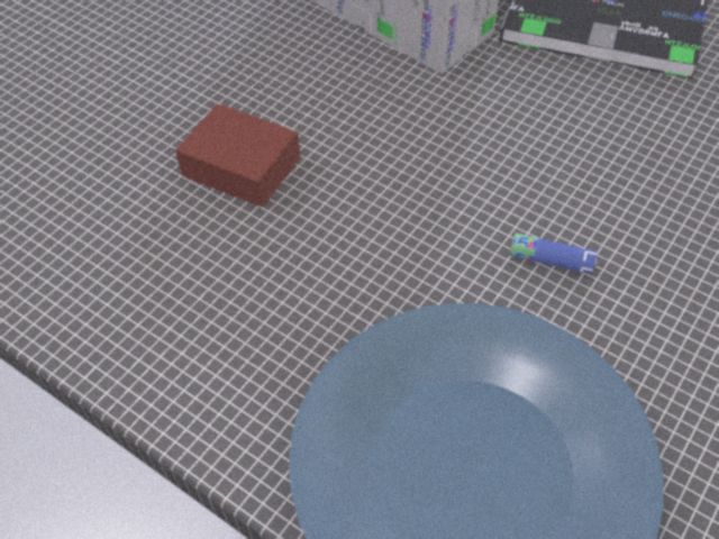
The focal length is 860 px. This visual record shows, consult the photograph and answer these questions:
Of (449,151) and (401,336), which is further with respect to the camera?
(449,151)

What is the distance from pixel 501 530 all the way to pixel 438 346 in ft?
0.34

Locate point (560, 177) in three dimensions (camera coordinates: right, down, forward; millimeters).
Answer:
(133, -61, 567)

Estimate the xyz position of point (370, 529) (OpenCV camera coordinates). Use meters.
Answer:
(0.005, 0.127, 0.419)

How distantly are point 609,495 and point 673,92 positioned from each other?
32.3cm

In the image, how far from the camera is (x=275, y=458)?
1.479 ft

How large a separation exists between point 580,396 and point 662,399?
4.9 centimetres

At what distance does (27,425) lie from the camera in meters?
1.45

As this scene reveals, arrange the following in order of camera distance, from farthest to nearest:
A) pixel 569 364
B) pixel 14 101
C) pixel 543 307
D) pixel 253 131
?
pixel 14 101 > pixel 253 131 > pixel 543 307 > pixel 569 364

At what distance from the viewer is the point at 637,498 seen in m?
0.42

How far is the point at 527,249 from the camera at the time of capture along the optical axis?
516mm

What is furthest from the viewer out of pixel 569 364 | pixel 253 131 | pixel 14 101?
pixel 14 101

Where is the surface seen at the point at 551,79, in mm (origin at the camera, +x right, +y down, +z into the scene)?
(140, -139, 626)

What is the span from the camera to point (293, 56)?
0.65 meters

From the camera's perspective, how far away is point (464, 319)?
1.571ft

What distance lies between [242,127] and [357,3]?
6.16 inches

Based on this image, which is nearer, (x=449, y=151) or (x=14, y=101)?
(x=449, y=151)

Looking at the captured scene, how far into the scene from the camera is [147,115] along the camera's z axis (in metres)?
0.61

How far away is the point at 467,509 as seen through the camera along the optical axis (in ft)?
1.40

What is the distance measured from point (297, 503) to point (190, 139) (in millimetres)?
259

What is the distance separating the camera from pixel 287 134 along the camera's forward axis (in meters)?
0.56

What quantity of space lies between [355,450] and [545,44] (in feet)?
1.18
